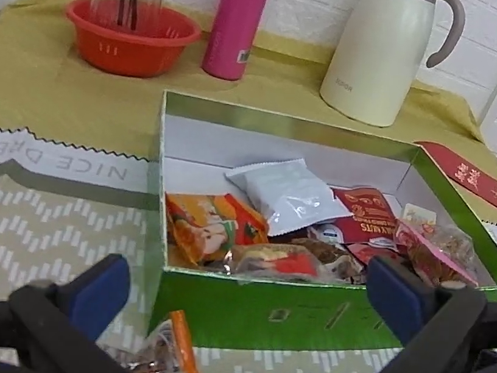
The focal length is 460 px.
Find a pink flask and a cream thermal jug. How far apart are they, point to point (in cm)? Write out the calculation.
Pink flask: at (239, 10), depth: about 61.1 cm
Cream thermal jug: at (390, 38), depth: about 62.8 cm
Difference in the image plane: about 22.0 cm
Depth difference = 62.8 - 61.1 = 1.7 cm
Distance = sqrt(difference in the image plane^2 + depth difference^2) = sqrt(22.0^2 + 1.7^2) = 22.1 cm
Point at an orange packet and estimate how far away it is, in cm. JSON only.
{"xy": [214, 225], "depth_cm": 30.3}
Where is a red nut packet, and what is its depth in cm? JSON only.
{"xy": [368, 221], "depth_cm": 41.8}
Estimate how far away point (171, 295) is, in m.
0.231
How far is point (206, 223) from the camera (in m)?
0.311
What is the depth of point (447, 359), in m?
0.068
